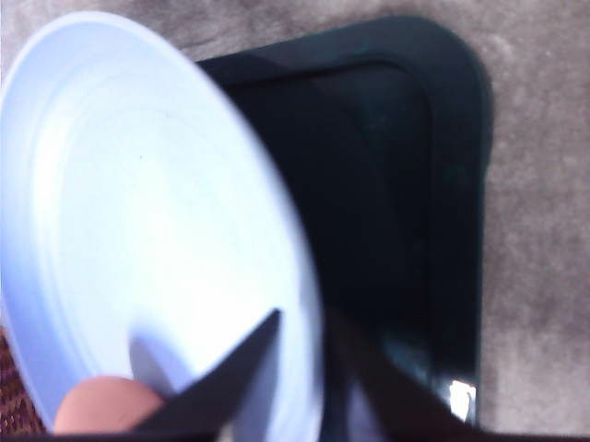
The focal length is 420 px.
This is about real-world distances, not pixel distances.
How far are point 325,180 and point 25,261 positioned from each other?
0.175 meters

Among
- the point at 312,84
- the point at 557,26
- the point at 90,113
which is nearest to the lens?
the point at 557,26

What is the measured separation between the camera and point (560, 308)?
10.2cm

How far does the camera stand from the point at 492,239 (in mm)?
108

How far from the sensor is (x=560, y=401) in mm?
105

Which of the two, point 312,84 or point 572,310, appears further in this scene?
point 312,84

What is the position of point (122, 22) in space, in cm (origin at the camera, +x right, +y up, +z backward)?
(-5.1, 5.6, -11.8)

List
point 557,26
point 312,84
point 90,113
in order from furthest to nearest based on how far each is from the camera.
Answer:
1. point 90,113
2. point 312,84
3. point 557,26

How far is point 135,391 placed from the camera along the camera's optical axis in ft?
0.536

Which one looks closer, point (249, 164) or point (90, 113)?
point (249, 164)

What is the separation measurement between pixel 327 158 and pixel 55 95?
116 millimetres

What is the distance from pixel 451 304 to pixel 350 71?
69mm

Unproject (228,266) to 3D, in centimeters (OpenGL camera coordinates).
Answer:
(-2.6, -1.6, -14.3)

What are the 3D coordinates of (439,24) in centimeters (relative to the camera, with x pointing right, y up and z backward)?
(3.2, 4.5, -9.7)

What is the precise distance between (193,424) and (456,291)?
71mm

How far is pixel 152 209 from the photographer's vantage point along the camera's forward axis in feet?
0.534

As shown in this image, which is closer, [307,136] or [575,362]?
[575,362]

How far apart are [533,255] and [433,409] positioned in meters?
0.053

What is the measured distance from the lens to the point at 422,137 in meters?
0.108

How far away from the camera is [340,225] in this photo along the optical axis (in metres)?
0.126

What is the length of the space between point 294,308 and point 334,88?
0.065 m

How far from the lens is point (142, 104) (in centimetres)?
14.4

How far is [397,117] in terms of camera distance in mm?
111
